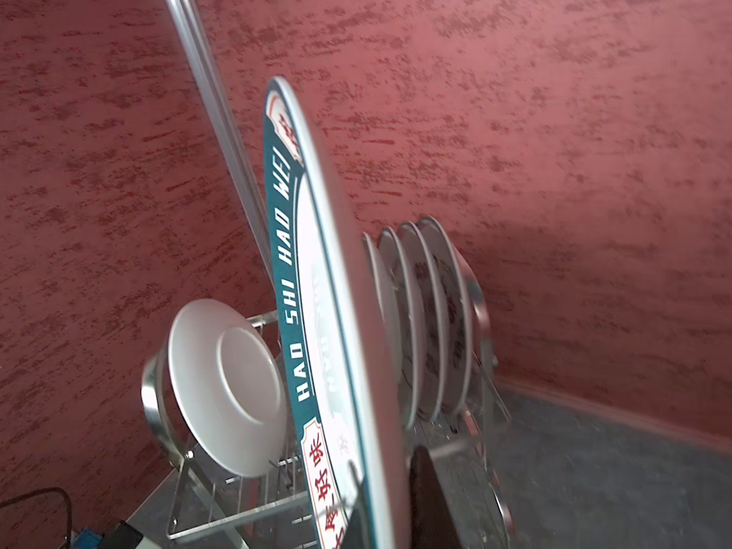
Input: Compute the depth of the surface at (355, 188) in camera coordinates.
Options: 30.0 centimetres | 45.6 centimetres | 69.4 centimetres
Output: 69.4 centimetres
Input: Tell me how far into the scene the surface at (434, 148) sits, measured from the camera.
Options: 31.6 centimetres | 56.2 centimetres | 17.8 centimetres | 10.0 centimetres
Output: 56.2 centimetres
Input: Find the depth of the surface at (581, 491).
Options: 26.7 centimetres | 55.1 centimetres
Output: 55.1 centimetres
